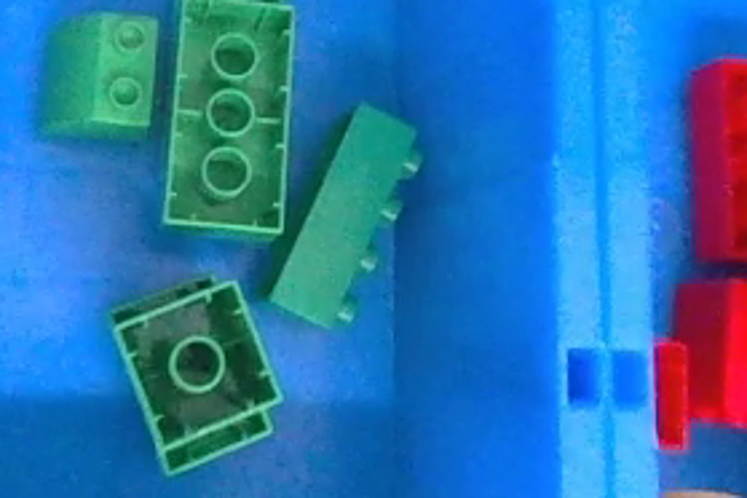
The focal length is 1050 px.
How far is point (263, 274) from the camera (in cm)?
31.8
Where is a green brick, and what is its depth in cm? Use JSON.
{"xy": [319, 261], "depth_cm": 29.4}
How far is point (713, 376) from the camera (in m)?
0.318
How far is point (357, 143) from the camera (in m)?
0.301
